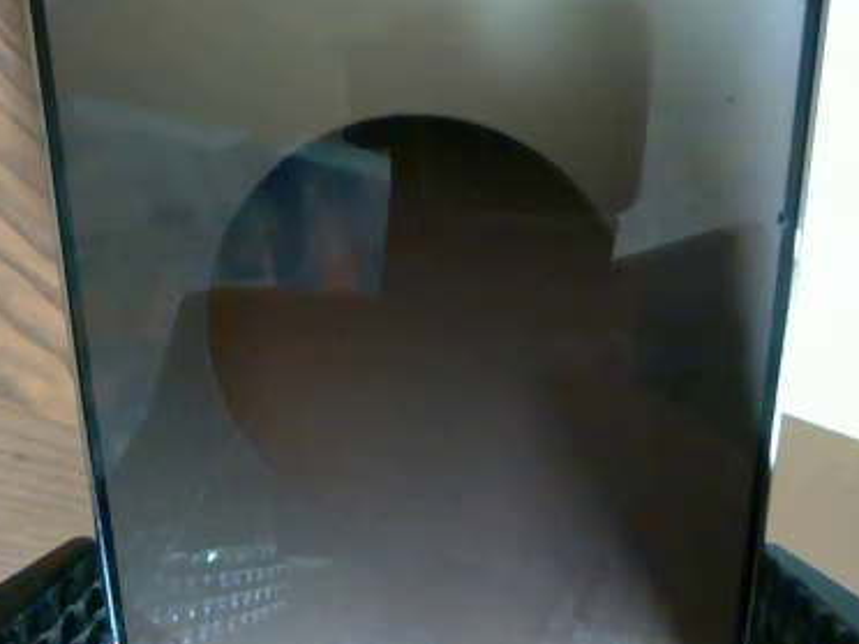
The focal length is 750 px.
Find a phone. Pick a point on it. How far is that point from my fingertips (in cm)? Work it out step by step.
Where the fingertips would meet: pixel (422, 584), depth ≈ 9.5 cm
Phone: pixel (428, 118), depth ≈ 7.8 cm
Ahead = object depth - fingertip depth = 7.8 - 9.5 = -1.7 cm
Right of the fingertips ≈ 0.1 cm
Down from the fingertips ≈ -5.5 cm
Total distance = √(ahead² + right² + down²) = √((-1.7)² + 0.1² + (-5.5)²) = 5.8 cm
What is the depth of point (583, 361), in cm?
8.4
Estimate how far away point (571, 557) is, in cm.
9.0
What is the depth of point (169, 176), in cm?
8.0
